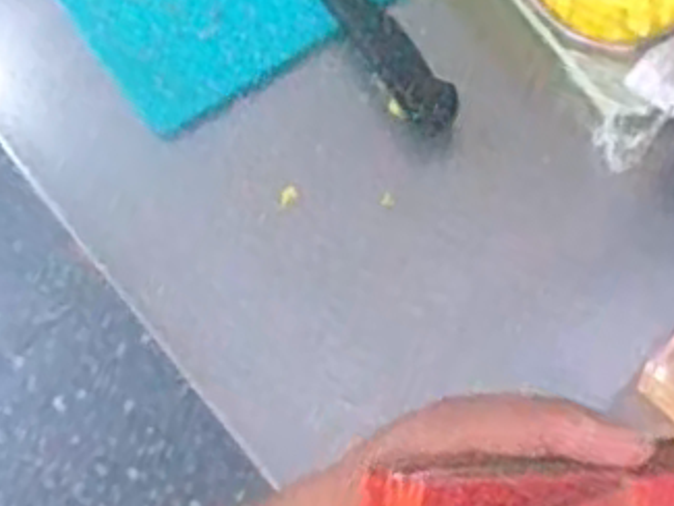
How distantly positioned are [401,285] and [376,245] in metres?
0.030

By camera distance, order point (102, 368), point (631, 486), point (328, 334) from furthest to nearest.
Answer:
1. point (102, 368)
2. point (328, 334)
3. point (631, 486)

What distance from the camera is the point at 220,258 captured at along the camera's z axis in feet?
2.632

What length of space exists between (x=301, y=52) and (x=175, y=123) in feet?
0.311

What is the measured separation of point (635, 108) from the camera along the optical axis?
792 millimetres

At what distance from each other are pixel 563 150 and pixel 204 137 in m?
0.231

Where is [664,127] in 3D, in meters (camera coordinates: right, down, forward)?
(0.202, -0.078, 0.785)

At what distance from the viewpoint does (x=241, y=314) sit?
801 mm

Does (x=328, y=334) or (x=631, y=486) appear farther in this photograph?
(x=328, y=334)

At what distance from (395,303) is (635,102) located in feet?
0.649

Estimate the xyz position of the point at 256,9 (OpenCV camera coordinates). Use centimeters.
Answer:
(-5.4, -16.2, 83.8)

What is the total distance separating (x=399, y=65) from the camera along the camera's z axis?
81.7 cm

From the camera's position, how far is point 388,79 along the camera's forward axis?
0.817 metres

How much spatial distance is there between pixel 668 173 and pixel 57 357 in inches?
39.93

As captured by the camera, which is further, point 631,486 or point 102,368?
point 102,368

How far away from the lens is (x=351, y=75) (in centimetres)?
82.1

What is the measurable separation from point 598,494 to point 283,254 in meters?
0.483

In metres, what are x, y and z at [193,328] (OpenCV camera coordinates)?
(-0.089, 0.046, 0.796)

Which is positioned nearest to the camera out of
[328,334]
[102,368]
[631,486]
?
[631,486]

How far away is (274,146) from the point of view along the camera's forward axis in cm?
81.3

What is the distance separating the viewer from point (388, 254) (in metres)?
0.819

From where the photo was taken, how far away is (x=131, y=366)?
64.45 inches
